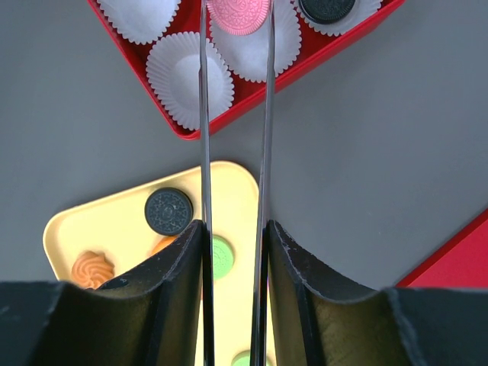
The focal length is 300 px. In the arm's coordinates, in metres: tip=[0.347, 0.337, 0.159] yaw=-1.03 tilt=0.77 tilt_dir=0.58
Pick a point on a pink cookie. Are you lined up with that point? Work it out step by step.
Pink cookie: at (239, 11)
Where the gripper would land if lowered vertically: (244, 191)
Gap right in the image ~ -0.001 m
Gap up in the image ~ 0.119 m
Image right, in the arm's axes = (cos(yaw), sin(yaw)) = (cos(-1.03), sin(-1.03)) = (0.515, -0.857)
Image up, in the arm's axes = (-sin(yaw), cos(yaw)) = (0.857, 0.515)
Move = gap right * image right + gap up * image up = -0.001 * (0.515, -0.857) + 0.119 * (0.857, 0.515) = (0.101, 0.062) m
Goal = tip + move = (0.347, 0.337) + (0.101, 0.062) = (0.448, 0.399) m
Distance to move = sqrt(0.101**2 + 0.062**2) = 0.119 m
Lined up (within 0.02 m)? 0.119 >= 0.02, so no
